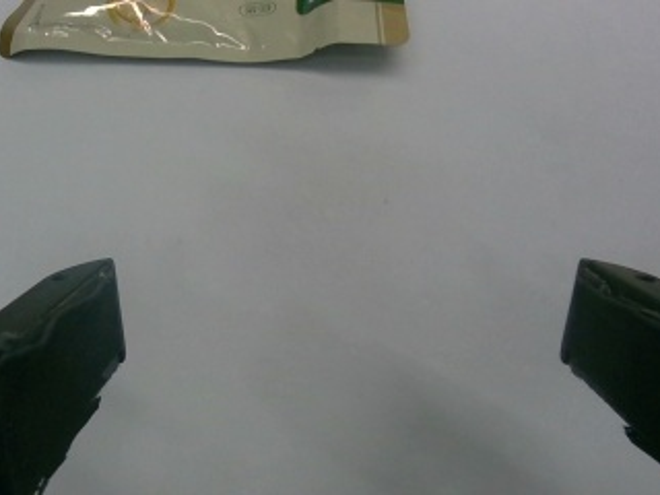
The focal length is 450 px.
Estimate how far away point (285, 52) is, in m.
0.195
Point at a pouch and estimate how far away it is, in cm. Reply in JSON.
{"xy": [207, 25], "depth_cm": 19.9}
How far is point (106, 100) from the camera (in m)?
0.185
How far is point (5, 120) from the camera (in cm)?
17.9
